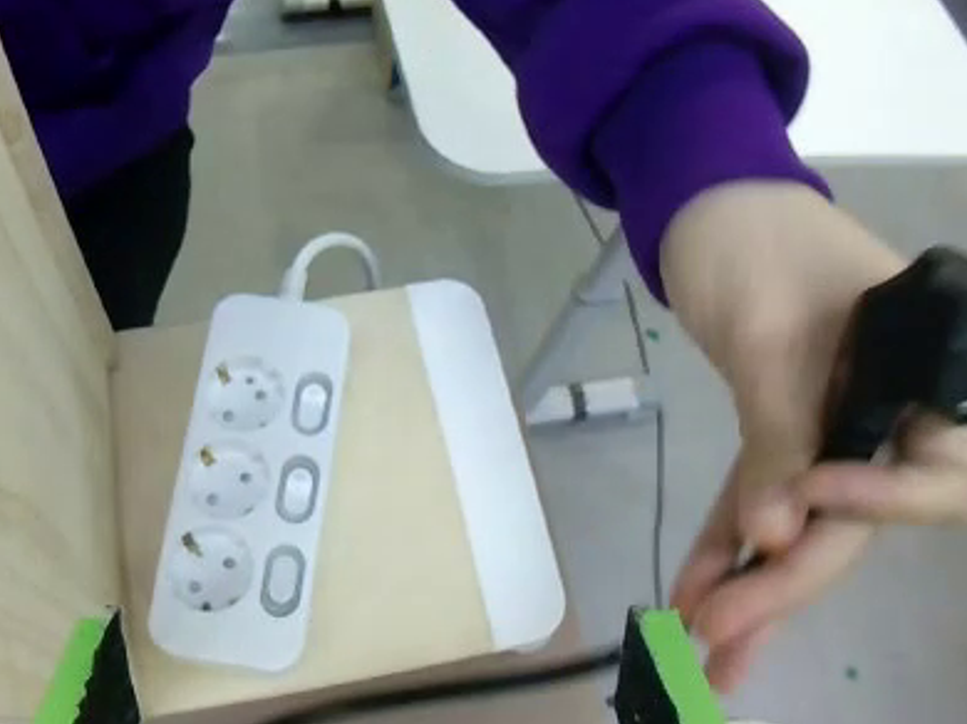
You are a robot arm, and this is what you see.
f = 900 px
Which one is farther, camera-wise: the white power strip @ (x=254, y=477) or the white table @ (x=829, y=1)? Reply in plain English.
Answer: Between the white table @ (x=829, y=1) and the white power strip @ (x=254, y=477), the one that lies farther from the camera is the white table.
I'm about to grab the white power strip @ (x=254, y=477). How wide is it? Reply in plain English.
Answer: The white power strip @ (x=254, y=477) has a width of 68 millimeters.
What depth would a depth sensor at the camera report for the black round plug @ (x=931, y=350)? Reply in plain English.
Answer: The camera sees the black round plug @ (x=931, y=350) at a depth of 191 millimeters.
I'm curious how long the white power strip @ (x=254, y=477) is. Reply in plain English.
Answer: The object referred to as the white power strip @ (x=254, y=477) is roughly 173 millimeters long.
